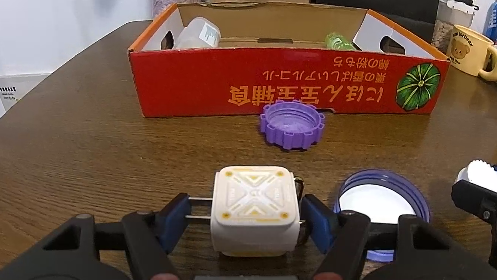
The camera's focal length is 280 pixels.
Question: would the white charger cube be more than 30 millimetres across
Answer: yes

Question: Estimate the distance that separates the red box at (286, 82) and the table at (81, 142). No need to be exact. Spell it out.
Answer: two hundred four millimetres

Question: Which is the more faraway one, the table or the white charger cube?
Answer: the table

